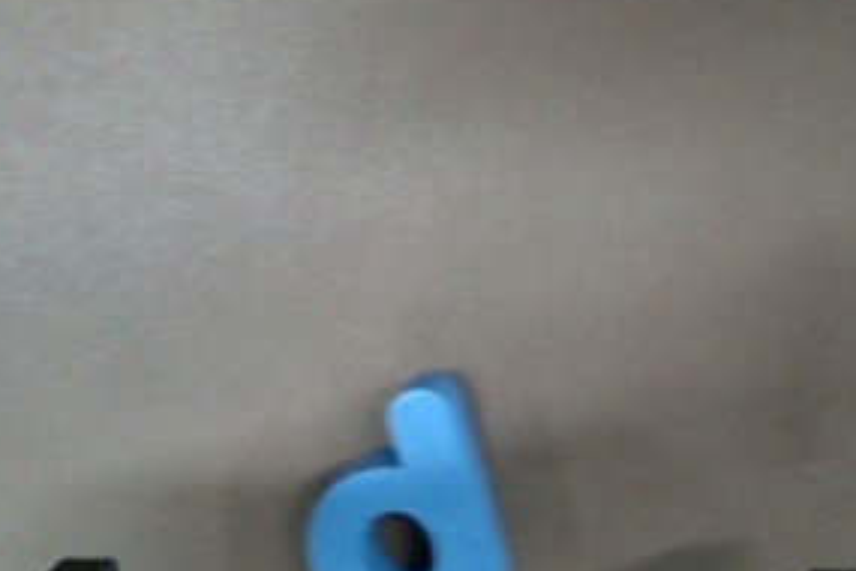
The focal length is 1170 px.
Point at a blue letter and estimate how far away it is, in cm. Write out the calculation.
Pixel: (431, 479)
Endpoints: (309, 535), (489, 488)
Apparent span = sqrt((489 - 309)^2 + (535 - 488)^2) = 186 px
True span ≈ 2.6 cm
Depth = focal length * true span / apparent span = 1170 * 2.6 / 186 = 16.4 cm
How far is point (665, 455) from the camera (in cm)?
16.2
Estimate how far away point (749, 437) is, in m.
0.160
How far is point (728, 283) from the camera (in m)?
0.158
